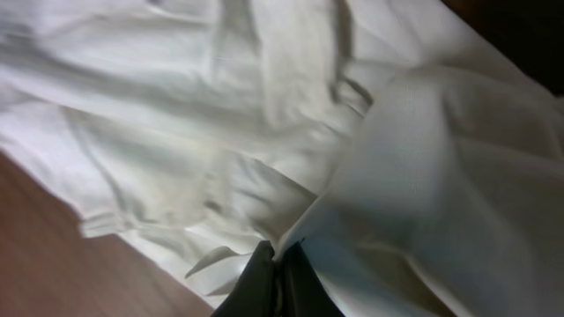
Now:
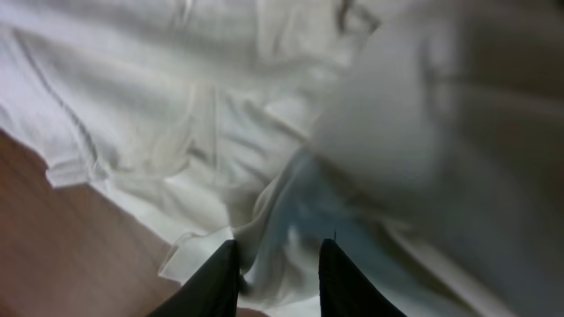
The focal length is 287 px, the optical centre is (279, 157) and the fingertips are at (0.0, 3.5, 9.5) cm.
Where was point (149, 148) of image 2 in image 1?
[171, 201]
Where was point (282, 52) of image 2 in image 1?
[287, 118]
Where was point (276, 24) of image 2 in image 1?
[280, 95]
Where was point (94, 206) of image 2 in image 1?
[120, 254]
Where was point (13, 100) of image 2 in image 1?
[55, 161]
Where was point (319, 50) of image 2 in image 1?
[318, 116]
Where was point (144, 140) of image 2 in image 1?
[167, 195]
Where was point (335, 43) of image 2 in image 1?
[331, 110]
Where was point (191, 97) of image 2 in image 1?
[208, 157]
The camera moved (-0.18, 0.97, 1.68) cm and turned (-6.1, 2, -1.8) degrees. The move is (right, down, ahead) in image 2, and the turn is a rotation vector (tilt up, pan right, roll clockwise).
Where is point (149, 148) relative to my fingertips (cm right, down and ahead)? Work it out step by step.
Same point in image 1: (171, 201)
Lens distortion: small
Without the rotation = (171, 201) rotated by (6.1, -2, 1.8) degrees = (160, 167)
Shift in y = 167 - 148 = 19 px
Pixels from centre = 167 - 157 = 10 px
Depth = (focal length * move down - pixels from centre * move ahead) / shift = (287 * 0.97 - 10 * 1.68) / 19 = (278.39 - 16.8) / 19 = 261.59 / 19 = 13.8 cm
Right of the camera = (x - centre x) * depth / focal length = (149 - 279) * 13.8 / 287 = -6.3 cm
Down from the camera = (y - centre y) * depth / focal length = (148 - 157) * 13.8 / 287 = -0.4 cm
Offset = (right, down, depth) - fingertips = (-6.3, -0.4, 13.8) - (0.0, 3.5, 9.5) = (-6.3, -3.9, 4.3) cm
Is that point where the fingertips would close? no
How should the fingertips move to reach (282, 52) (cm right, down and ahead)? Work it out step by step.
Same point in image 1: (287, 118)
Lens distortion: small
Without the rotation = (287, 118) rotated by (6.1, -2, 1.8) degrees = (279, 86)
Shift in y = 86 - 52 = 34 px
Pixels from centre = 86 - 157 = -71 px
Depth = (focal length * move down - pixels from centre * move ahead) / shift = (287 * 0.97 - (-71) * 1.68) / 34 = (278.39 - (-119.28)) / 34 = 397.67 / 34 = 11.7 cm
Right of the camera = (x - centre x) * depth / focal length = (282 - 279) * 11.7 / 287 = 0.1 cm
Down from the camera = (y - centre y) * depth / focal length = (52 - 157) * 11.7 / 287 = -4.3 cm
Offset = (right, down, depth) - fingertips = (0.1, -4.3, 11.7) - (0.0, 3.5, 9.5) = (0.1, -7.8, 2.2) cm
Is that point where the fingertips would close? no
